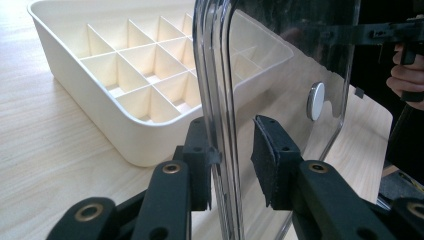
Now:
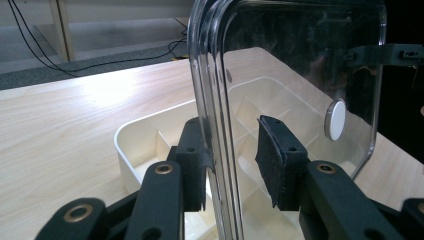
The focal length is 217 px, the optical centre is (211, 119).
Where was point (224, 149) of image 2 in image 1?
moved
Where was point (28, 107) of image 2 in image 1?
out of view
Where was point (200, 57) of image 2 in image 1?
moved
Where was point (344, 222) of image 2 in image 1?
on the gripper
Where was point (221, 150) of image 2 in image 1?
moved
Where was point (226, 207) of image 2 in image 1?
moved
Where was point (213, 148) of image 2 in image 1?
moved
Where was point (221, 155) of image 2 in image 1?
moved
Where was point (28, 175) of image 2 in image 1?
out of view
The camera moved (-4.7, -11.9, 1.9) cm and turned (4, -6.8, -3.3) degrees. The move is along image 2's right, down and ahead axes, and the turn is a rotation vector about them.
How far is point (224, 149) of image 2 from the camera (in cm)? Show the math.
Match in image 1: it moved, so can't triangulate
Depth by eye ~ 8.6 cm
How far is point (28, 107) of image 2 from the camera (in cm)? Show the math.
Match in image 1: out of view, so can't triangulate
Depth by eye ~ 29.6 cm
